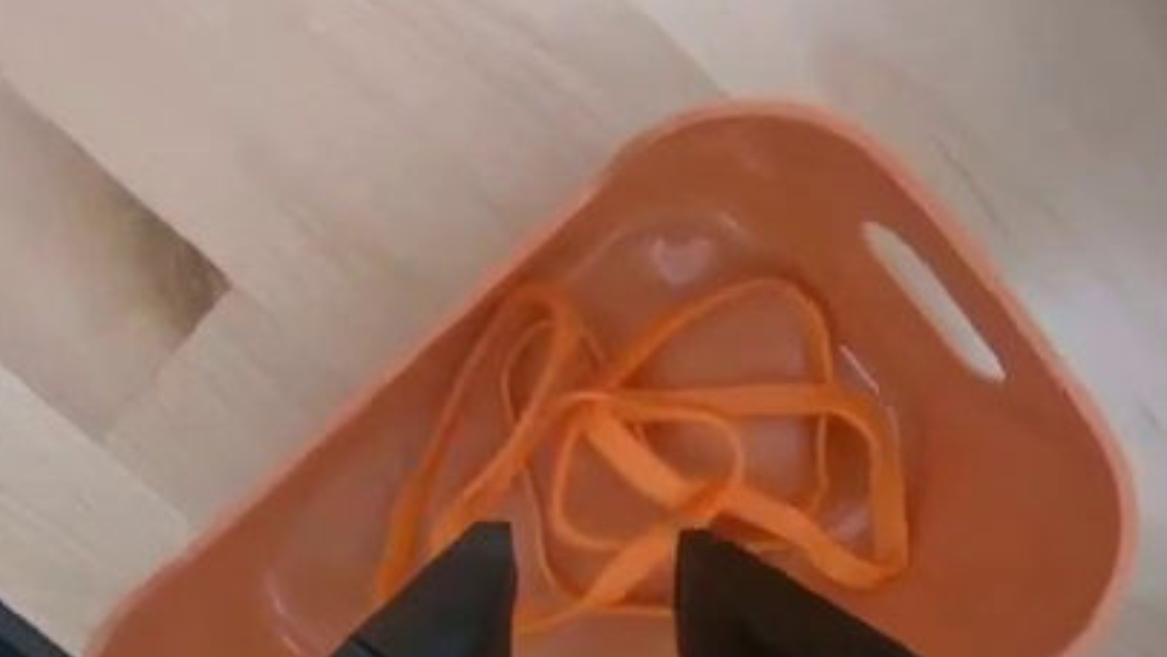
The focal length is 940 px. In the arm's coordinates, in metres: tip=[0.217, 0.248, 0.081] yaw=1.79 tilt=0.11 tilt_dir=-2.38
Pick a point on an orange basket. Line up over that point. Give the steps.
Orange basket: at (269, 606)
Where the gripper would land: (590, 403)
Offset right in the image ~ -0.066 m
Offset up in the image ~ -0.049 m
Image right, in the arm's axes = (cos(yaw), sin(yaw)) = (cos(1.79), sin(1.79)) = (-0.217, 0.976)
Image up, in the arm's axes = (-sin(yaw), cos(yaw)) = (-0.976, -0.217)
Move = offset right * image right + offset up * image up = -0.066 * (-0.217, 0.976) + (-0.049) * (-0.976, -0.217) = (0.062, -0.054) m
Target = tip + move = (0.217, 0.248) + (0.062, -0.054) = (0.279, 0.194) m
Distance to move = sqrt(0.062**2 + (-0.054)**2) = 0.082 m
Lined up already (within 0.02 m)? 0.082 >= 0.02, so no
